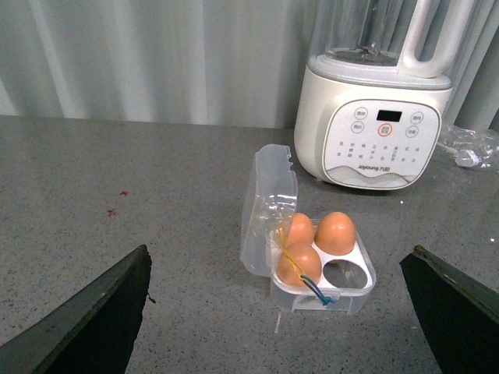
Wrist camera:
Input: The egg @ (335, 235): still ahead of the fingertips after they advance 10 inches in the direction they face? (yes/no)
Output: no
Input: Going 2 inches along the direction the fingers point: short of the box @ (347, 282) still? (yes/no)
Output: yes
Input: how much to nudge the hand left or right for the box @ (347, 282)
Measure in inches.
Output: 3.3 inches right
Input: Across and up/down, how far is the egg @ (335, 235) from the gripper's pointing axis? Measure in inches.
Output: 3.0 inches right and 4.8 inches down
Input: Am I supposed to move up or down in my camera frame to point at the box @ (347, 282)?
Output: down
